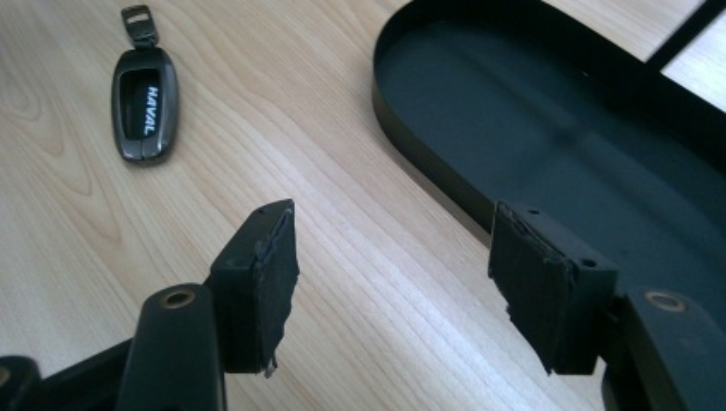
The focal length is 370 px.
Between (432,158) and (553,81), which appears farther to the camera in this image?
(553,81)

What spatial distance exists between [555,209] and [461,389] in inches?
4.86

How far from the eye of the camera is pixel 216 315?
2.69 inches

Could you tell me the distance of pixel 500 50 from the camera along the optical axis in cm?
28.7

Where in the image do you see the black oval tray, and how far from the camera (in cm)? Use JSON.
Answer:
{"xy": [548, 120], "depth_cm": 26.1}

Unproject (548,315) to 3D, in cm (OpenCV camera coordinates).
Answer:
(3.6, 2.2, 7.2)

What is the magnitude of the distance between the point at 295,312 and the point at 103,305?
10.5 cm

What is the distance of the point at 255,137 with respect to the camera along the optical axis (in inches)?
9.79

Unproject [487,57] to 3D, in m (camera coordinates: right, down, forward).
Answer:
(0.095, -0.113, 0.283)

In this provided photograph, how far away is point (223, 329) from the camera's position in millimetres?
69

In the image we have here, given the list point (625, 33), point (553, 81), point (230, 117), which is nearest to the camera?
point (230, 117)

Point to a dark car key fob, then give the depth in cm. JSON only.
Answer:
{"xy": [146, 105], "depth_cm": 24.3}

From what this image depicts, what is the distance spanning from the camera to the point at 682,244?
0.739 ft

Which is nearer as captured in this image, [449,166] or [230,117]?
[449,166]

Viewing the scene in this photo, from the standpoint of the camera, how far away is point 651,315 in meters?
0.059

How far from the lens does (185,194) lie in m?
0.231

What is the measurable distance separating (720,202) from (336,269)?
0.248 metres

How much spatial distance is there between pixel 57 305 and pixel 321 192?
0.517 ft

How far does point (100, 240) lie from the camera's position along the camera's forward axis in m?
0.217
